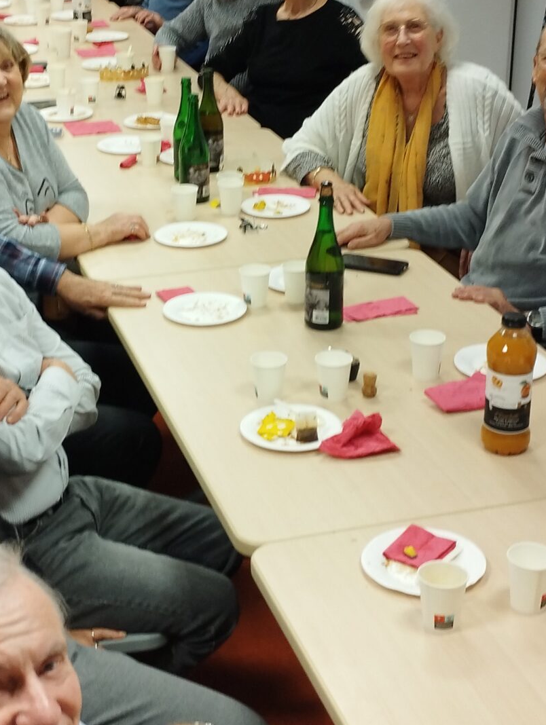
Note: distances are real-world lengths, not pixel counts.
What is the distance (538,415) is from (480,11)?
428 centimetres

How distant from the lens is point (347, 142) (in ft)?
12.5

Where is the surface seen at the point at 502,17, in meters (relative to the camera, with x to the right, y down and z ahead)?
(1.14, -1.71, 6.29)

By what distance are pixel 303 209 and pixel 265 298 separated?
71 cm

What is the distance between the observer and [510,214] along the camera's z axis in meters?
3.16

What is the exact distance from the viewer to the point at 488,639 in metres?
1.77

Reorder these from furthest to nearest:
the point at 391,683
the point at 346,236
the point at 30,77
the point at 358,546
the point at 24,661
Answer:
the point at 30,77, the point at 346,236, the point at 358,546, the point at 391,683, the point at 24,661

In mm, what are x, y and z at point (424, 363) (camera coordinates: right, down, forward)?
(295, 0, 2493)

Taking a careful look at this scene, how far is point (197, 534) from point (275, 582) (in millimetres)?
837

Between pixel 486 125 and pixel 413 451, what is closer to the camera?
pixel 413 451

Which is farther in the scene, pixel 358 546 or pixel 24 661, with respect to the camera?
pixel 358 546

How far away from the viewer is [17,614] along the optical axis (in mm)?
1272

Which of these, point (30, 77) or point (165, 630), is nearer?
point (165, 630)

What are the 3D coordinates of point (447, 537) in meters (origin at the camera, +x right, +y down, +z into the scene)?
(0.27, 0.27, 1.97)

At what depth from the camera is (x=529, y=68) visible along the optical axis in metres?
6.42

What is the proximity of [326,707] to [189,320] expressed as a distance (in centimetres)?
125

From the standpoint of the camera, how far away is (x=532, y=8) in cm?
614

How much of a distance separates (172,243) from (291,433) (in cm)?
112

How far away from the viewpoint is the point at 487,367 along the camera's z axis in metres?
2.45

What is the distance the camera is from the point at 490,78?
3614 mm

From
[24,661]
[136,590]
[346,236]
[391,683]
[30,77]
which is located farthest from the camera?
[30,77]

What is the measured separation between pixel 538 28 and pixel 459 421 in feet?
13.8

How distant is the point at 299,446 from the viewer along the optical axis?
225 centimetres
